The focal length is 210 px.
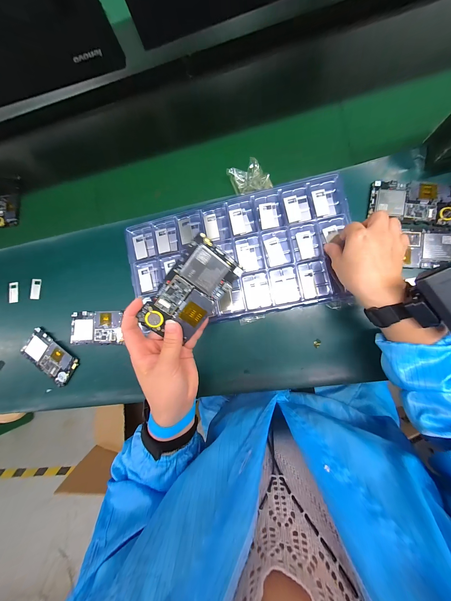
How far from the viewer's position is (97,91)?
0.454 metres

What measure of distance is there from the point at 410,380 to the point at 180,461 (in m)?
0.292

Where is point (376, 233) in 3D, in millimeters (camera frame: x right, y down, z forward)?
(190, -84, 259)

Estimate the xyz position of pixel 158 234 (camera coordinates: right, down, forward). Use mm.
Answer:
(-124, -123, 381)

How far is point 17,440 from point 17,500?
40.3 centimetres

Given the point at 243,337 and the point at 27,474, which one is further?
the point at 27,474

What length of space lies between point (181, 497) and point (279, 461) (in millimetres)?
105

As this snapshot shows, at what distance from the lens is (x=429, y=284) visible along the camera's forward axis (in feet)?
0.661

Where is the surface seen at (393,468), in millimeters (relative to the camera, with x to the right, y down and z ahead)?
(150, 151, 185)

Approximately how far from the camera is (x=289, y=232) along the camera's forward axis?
1.128 feet

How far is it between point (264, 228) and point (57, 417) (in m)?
1.654

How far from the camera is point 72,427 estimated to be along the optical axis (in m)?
1.301

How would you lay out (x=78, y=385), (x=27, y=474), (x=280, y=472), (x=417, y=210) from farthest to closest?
(x=27, y=474) → (x=78, y=385) → (x=417, y=210) → (x=280, y=472)

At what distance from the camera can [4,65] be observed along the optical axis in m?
0.399

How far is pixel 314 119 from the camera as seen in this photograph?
21.30 inches

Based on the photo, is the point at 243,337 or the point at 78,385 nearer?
the point at 243,337

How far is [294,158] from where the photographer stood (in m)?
0.592

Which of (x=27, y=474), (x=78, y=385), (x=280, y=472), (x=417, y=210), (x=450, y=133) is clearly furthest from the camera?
(x=27, y=474)

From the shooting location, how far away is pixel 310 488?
0.183 metres

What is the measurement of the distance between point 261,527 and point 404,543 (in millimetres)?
99

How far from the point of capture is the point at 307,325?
0.352 metres

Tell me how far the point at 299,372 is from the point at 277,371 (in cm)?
3.7

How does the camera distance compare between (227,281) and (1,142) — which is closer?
(227,281)
